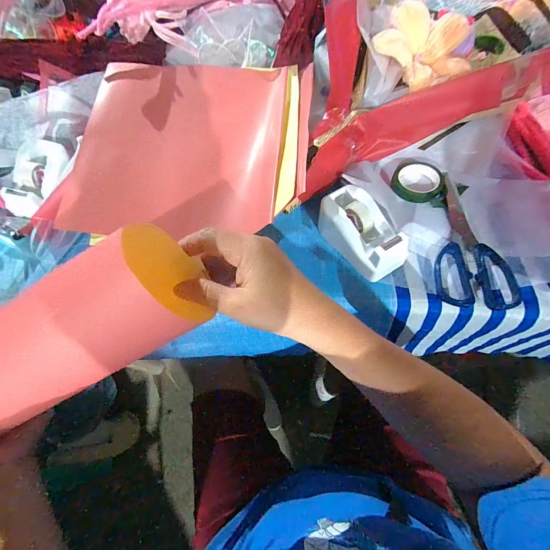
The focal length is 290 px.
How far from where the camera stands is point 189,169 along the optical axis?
1.231 feet

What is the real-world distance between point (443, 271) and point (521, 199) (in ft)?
0.403

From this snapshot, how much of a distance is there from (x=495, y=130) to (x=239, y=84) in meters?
0.347

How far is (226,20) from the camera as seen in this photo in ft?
1.559

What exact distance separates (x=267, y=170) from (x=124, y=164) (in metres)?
0.182

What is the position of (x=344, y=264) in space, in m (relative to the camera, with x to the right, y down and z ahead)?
(0.078, -0.011, 0.324)

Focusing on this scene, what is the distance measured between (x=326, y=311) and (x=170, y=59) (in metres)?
0.500

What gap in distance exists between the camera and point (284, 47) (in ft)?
1.372

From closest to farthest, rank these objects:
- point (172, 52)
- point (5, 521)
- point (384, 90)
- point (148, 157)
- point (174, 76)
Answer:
point (5, 521) < point (384, 90) < point (148, 157) < point (174, 76) < point (172, 52)

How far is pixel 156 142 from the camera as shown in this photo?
382 millimetres

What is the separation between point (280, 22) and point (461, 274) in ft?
1.663

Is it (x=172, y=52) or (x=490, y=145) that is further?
(x=172, y=52)

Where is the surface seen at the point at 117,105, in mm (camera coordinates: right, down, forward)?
(-215, -231, 389)

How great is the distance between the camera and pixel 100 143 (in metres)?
0.364

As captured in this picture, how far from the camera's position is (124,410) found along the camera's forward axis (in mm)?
868

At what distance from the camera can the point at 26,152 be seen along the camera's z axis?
367mm

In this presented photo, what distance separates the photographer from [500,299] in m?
0.295

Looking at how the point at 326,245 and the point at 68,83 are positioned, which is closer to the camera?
the point at 326,245

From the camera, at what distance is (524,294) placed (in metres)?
0.296

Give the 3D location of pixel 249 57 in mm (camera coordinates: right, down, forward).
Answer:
(-38, -320, 424)

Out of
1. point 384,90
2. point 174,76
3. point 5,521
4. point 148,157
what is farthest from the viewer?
point 174,76

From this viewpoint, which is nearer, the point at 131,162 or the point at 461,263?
the point at 461,263

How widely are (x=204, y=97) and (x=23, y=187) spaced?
26.4 centimetres
